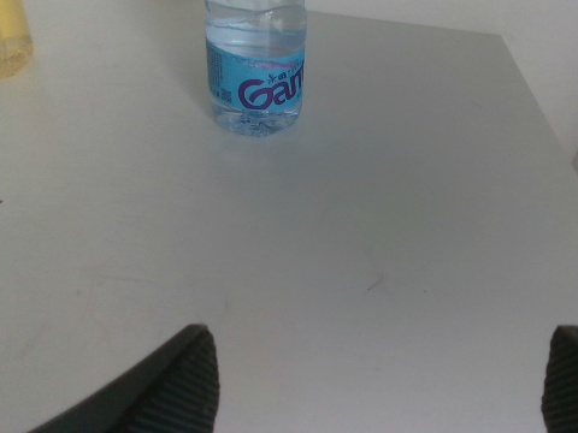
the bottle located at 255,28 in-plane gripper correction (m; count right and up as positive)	[-0.070, 0.067]
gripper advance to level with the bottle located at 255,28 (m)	0.260
